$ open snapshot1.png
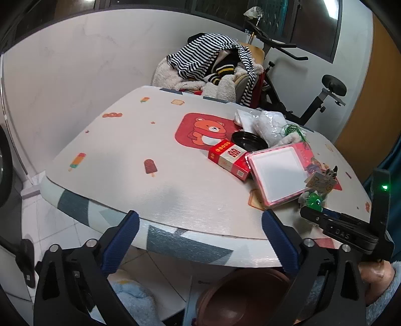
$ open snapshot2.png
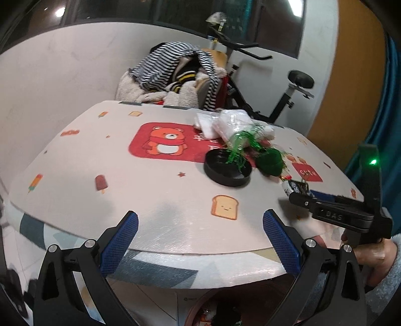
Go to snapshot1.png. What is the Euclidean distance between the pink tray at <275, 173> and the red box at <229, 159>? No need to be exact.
approximately 3 inches
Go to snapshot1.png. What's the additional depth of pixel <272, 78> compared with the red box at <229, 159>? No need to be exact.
approximately 35 inches
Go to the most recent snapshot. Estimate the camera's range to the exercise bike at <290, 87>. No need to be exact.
approximately 32 inches
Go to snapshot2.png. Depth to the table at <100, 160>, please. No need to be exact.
approximately 10 inches
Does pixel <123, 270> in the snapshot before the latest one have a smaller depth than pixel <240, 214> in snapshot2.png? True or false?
false
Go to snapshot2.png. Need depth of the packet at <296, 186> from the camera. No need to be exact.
approximately 9 inches
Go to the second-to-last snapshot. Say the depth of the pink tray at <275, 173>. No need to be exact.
approximately 10 inches
